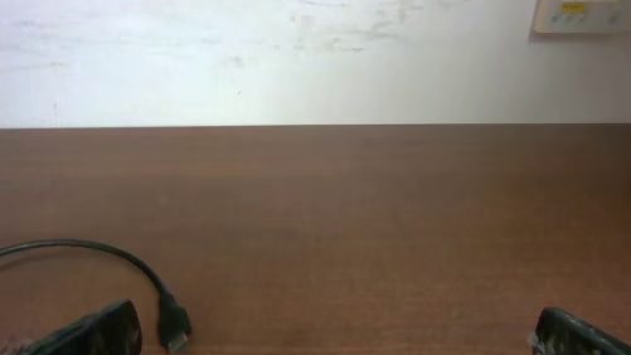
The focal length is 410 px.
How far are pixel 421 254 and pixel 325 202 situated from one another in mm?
125

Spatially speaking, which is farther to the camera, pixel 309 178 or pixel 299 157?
pixel 299 157

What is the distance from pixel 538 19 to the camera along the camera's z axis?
557mm

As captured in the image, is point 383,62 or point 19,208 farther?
point 383,62

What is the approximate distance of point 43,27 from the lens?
567 mm

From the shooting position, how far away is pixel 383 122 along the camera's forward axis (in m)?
0.641

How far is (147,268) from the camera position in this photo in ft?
1.158

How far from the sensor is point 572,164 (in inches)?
20.57

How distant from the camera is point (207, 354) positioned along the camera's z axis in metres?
0.285

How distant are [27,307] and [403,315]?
0.291 metres

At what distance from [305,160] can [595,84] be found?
47.3 cm

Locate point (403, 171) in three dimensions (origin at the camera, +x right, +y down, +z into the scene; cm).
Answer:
(11.1, -0.7, 51.0)

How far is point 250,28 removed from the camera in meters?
0.570

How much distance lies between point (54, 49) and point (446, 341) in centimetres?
61.5

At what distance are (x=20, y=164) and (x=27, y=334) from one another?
12.33 inches

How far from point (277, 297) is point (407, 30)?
42.2 cm

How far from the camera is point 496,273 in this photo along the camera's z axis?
34.8cm

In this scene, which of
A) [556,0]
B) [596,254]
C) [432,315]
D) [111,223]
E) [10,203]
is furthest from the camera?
[556,0]

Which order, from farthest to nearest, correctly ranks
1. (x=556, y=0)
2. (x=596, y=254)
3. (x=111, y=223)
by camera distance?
(x=556, y=0)
(x=111, y=223)
(x=596, y=254)

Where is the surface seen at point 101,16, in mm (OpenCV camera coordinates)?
(-285, -214, 561)

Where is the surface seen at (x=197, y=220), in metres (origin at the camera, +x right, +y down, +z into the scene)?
(-0.120, 0.044, 0.424)

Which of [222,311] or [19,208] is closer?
[222,311]

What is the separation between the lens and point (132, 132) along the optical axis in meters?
0.617
